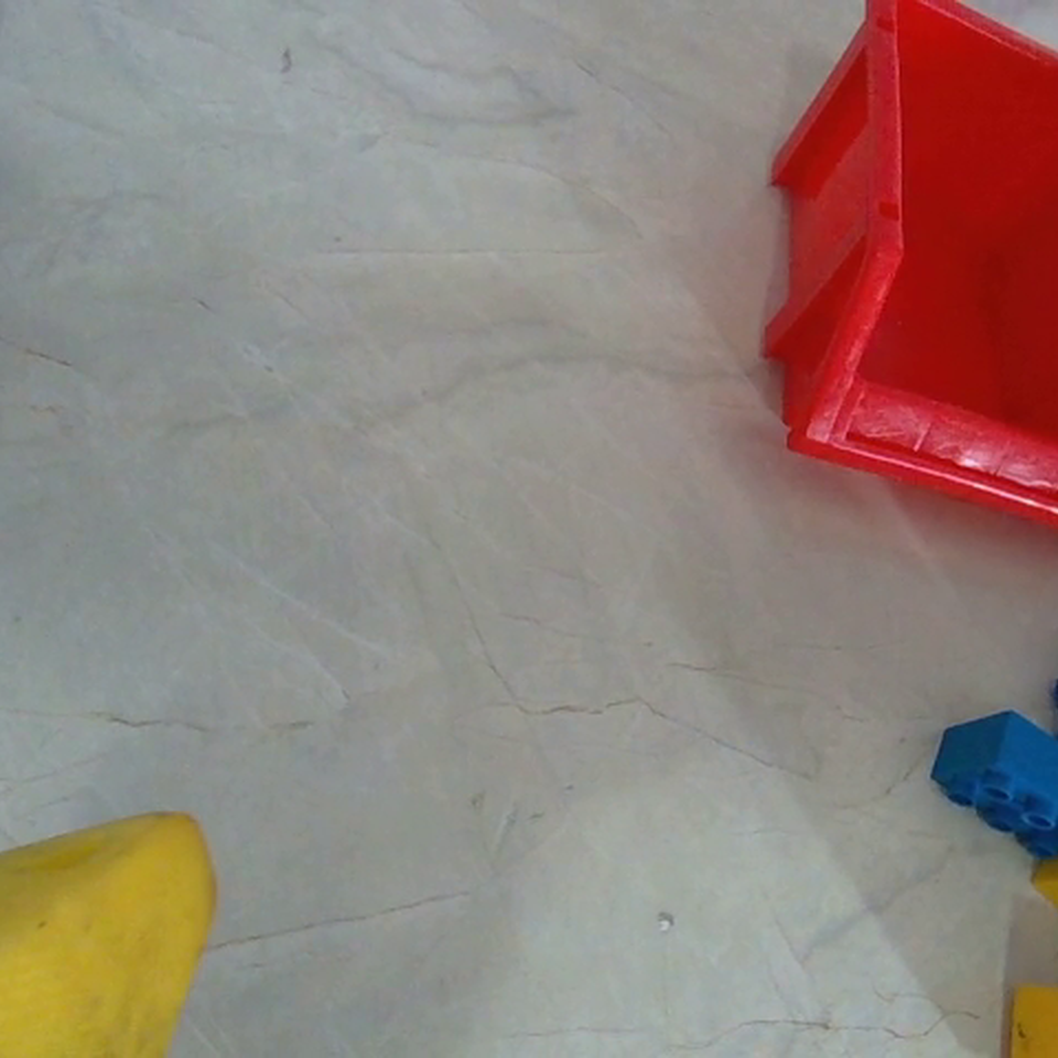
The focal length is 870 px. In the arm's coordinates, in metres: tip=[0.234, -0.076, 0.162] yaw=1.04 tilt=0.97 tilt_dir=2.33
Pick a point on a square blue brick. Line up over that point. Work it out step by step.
Square blue brick: pixel (997, 765)
Where the gripper would land: (426, 917)
Error right in the picture ≈ 0.156 m
Error up in the picture ≈ 0.041 m
Picture right, in the arm's axes = (cos(yaw), sin(yaw)) = (cos(1.04), sin(1.04)) = (0.506, 0.862)
Picture up, in the arm's axes = (-sin(yaw), cos(yaw)) = (-0.862, 0.506)
Move = error right * picture right + error up * picture up = 0.156 * (0.506, 0.862) + 0.041 * (-0.862, 0.506) = (0.044, 0.155) m
Target = tip + move = (0.234, -0.076) + (0.044, 0.155) = (0.278, 0.079) m
Length of the move = sqrt(0.044^2 + 0.155^2) = 0.161 m
Lined up before the move (within 0.02 m)? 0.161 >= 0.02, so no
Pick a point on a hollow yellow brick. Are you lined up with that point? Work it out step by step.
Hollow yellow brick: pixel (1056, 1023)
Where the gripper would land: (426, 917)
Error right in the picture ≈ 0.171 m
Error up in the picture ≈ -0.027 m
Picture right, in the arm's axes = (cos(yaw), sin(yaw)) = (cos(1.04), sin(1.04)) = (0.506, 0.862)
Picture up, in the arm's axes = (-sin(yaw), cos(yaw)) = (-0.862, 0.506)
Move = error right * picture right + error up * picture up = 0.171 * (0.506, 0.862) + (-0.027) * (-0.862, 0.506) = (0.110, 0.134) m
Target = tip + move = (0.234, -0.076) + (0.110, 0.134) = (0.344, 0.058) m
Length of the move = sqrt(0.110^2 + 0.134^2) = 0.173 m
Lined up (within 0.02 m)? 0.173 >= 0.02, so no
